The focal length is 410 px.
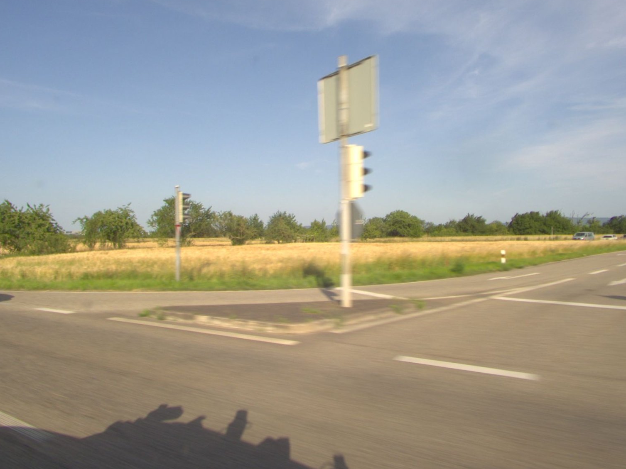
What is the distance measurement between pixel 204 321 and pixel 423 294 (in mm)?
7600

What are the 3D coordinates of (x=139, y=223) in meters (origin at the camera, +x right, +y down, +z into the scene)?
(-20.80, -1.23, 47.91)

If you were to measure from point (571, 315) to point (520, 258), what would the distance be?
2395 cm

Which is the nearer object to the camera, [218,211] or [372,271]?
[372,271]

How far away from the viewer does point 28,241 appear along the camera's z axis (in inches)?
1386

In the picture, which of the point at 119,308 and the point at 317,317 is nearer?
the point at 317,317

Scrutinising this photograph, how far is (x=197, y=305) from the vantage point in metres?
9.60

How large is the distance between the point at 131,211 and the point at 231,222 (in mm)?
12504

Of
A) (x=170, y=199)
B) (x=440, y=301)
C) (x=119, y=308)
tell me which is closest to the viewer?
(x=119, y=308)

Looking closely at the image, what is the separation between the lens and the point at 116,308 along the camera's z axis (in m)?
9.89

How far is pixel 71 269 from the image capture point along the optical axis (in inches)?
679

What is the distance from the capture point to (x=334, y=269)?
1957 cm

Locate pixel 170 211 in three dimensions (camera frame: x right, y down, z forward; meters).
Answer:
(-18.68, -2.97, 52.61)

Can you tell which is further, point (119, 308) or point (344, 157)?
point (119, 308)

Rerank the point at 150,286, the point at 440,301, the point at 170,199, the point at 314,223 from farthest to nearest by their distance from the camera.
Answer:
the point at 314,223 → the point at 170,199 → the point at 150,286 → the point at 440,301

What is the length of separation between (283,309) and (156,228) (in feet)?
162

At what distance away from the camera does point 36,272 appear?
18214 mm

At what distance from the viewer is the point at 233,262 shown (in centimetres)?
2039

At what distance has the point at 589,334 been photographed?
275 inches

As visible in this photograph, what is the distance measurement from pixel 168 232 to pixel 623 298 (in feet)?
162

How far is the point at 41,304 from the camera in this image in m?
10.7

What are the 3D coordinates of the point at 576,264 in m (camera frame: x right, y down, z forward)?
(16.81, 1.84, 26.97)

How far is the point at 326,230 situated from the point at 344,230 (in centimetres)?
6404
